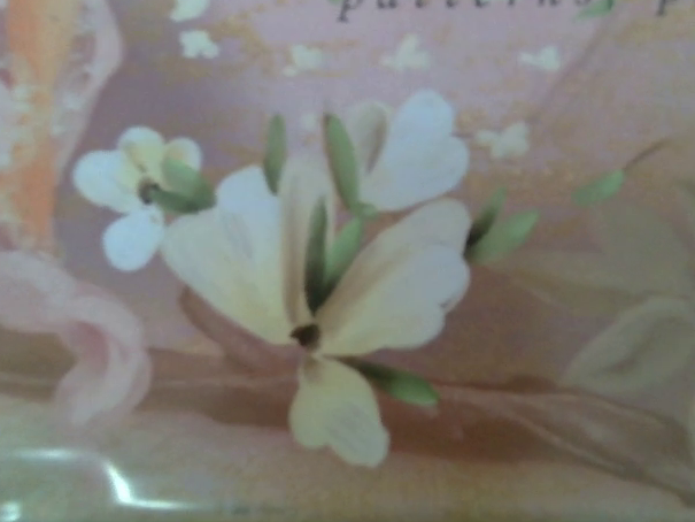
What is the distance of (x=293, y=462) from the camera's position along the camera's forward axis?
3.8 cm

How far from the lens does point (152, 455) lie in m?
0.039

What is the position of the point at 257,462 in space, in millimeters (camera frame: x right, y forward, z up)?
(-8, 38, -17)

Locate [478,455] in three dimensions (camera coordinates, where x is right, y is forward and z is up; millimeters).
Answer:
(11, 37, -16)

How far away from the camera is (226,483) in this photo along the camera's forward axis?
38 mm

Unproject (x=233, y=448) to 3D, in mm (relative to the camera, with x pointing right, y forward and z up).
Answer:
(-10, 38, -16)

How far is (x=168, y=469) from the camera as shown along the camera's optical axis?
0.039 metres

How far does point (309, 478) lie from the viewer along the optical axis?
0.122ft

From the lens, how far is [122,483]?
1.56 inches

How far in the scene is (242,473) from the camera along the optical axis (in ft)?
0.124

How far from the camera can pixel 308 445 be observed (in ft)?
0.124

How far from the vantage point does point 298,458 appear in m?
0.038
